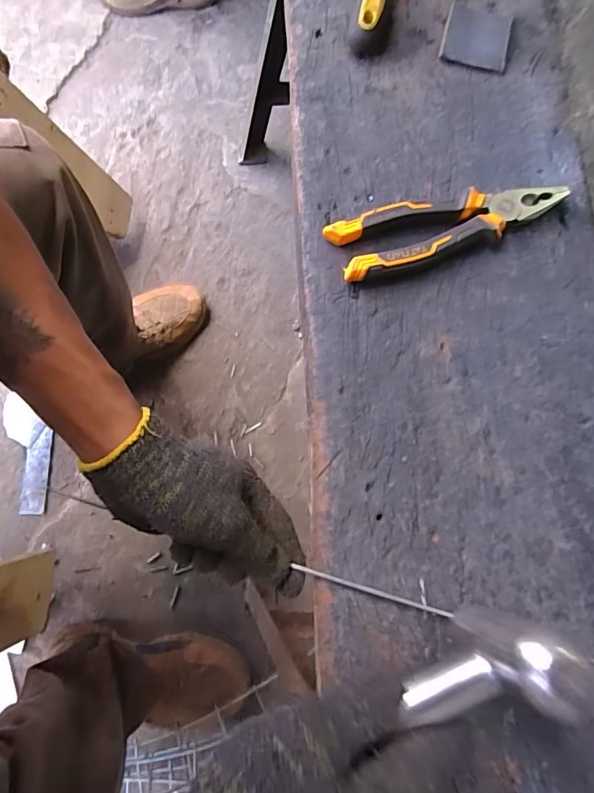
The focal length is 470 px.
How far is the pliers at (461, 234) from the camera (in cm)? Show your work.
Edges: (350, 260), (568, 197)
True span parallel to the image plane ≈ 18.4 cm
Apparent span = √((568 - 350)² + (260 - 197)²) = 227 px
Depth = focal length × true span / apparent span = 470 × 18.4 / 227 = 38.1 cm
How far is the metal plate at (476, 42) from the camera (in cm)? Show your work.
Edges: (443, 29), (509, 45)
True span parallel to the image plane ≈ 6.2 cm
Apparent span = √((509 - 443)² + (45 - 29)²) = 68 px
Depth = focal length × true span / apparent span = 470 × 6.2 / 68 = 42.9 cm
